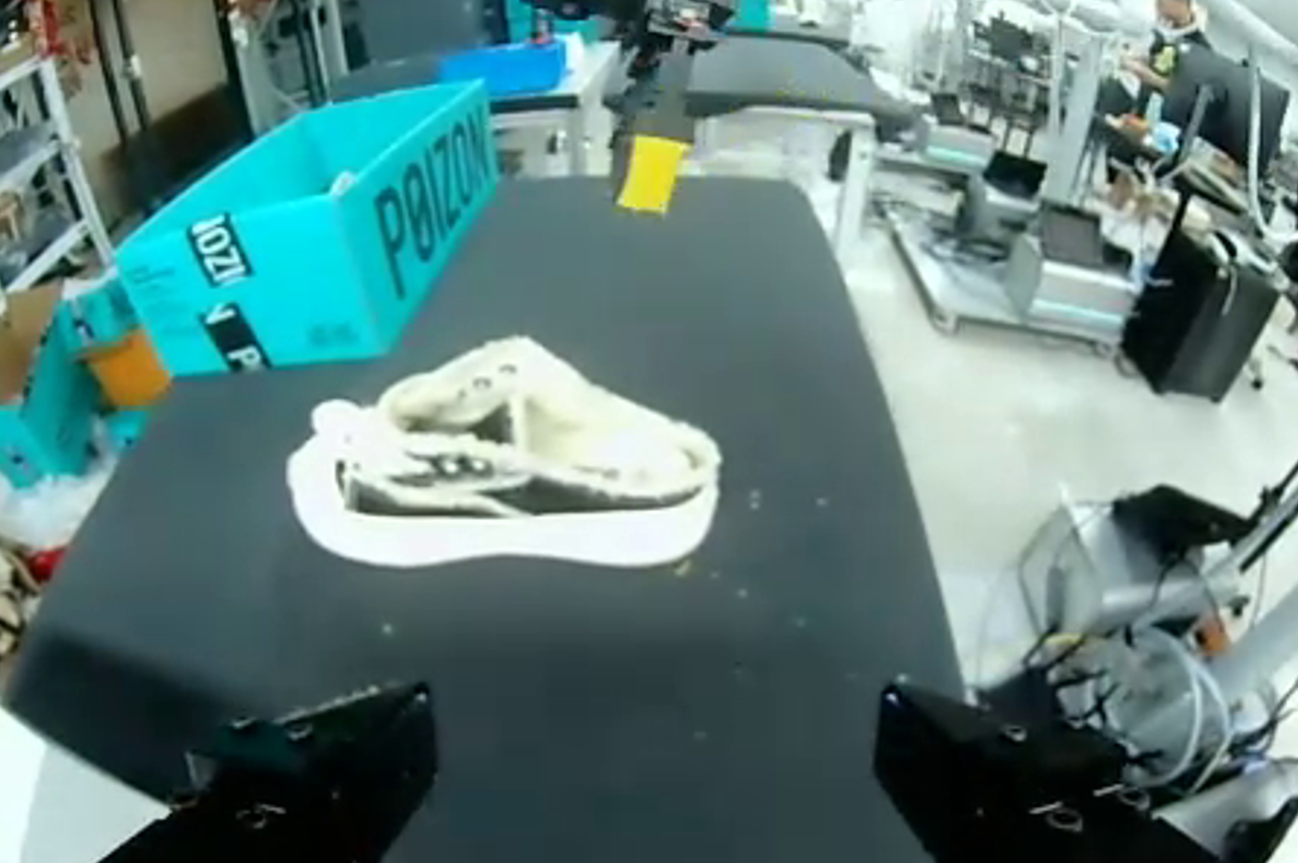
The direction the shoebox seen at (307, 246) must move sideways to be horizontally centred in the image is right.
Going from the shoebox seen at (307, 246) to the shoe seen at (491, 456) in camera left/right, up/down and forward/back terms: 19.0 cm right, 17.0 cm down and 11.0 cm back.
